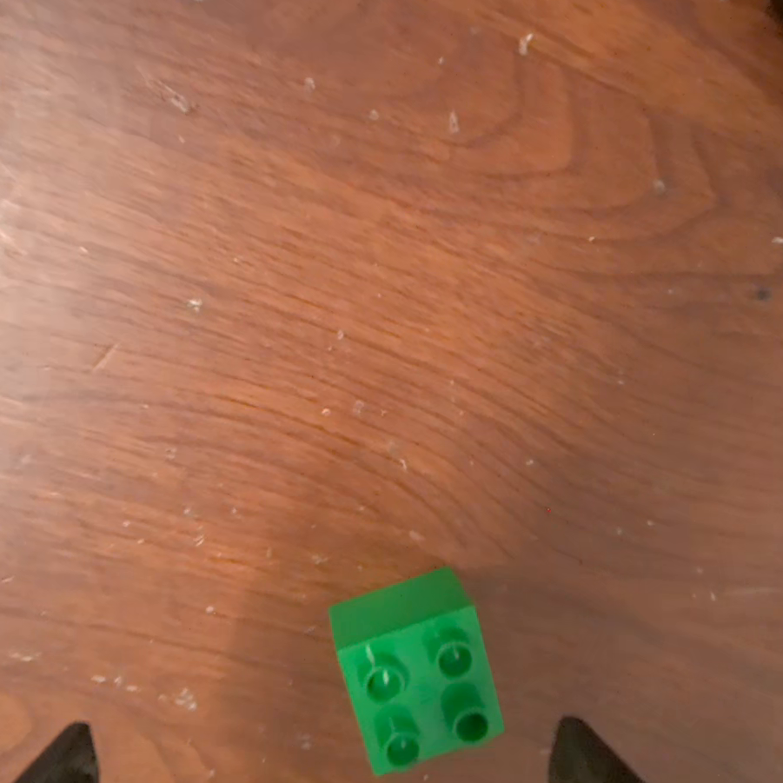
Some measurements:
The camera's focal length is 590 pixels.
Looking at the picture, what's the actual width of the dark green square brick? -> 1.2 in wide.
